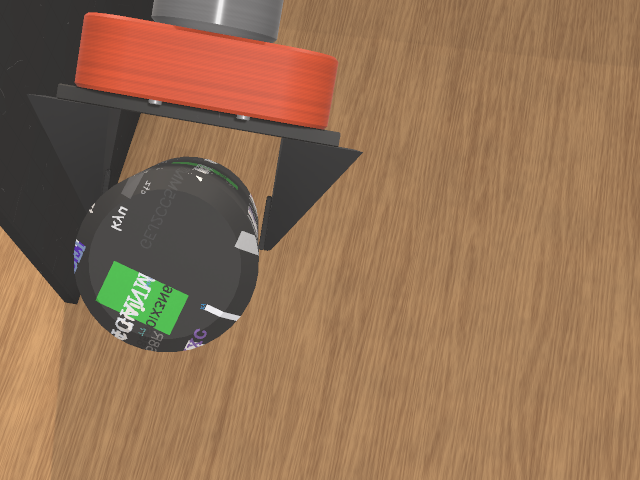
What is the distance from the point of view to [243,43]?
0.379 meters

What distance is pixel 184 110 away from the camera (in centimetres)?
39.7

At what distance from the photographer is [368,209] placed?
5.022ft

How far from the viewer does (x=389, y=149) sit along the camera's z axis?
1.574 m

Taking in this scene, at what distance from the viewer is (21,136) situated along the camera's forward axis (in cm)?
126.3

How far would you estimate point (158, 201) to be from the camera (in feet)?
1.101

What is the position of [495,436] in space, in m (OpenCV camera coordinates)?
(0.237, 0.265, 1.360)

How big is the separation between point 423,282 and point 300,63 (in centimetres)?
110.6

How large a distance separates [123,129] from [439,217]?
20.22 inches

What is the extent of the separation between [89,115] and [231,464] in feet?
3.464

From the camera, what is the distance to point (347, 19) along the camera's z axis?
5.553ft

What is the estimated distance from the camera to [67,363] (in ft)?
4.815

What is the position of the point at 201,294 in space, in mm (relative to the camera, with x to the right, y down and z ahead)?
(-40, 18, 340)

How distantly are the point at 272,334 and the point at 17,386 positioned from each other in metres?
0.377

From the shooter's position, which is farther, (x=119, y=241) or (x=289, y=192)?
(x=289, y=192)

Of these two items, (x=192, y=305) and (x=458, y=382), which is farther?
(x=458, y=382)
